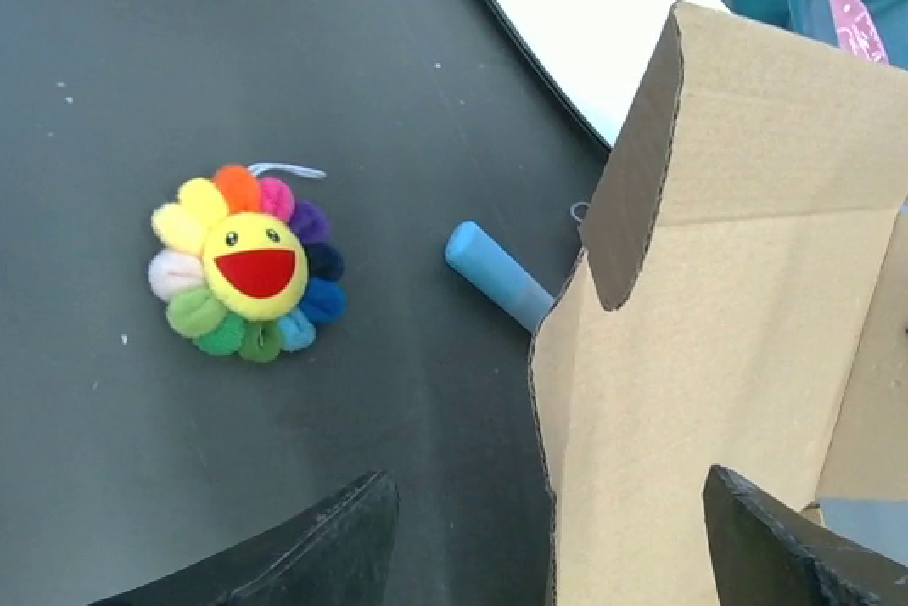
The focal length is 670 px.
Annotating this image, I draw a line starting at the gripper and ending at the rainbow flower toy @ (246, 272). Does it head right or left? Answer in JSON.
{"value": "left"}
If an object sitting exactly at the photo's centre swapped places with the rainbow flower toy, which way would that object move, right or left? Answer in JSON.
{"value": "left"}
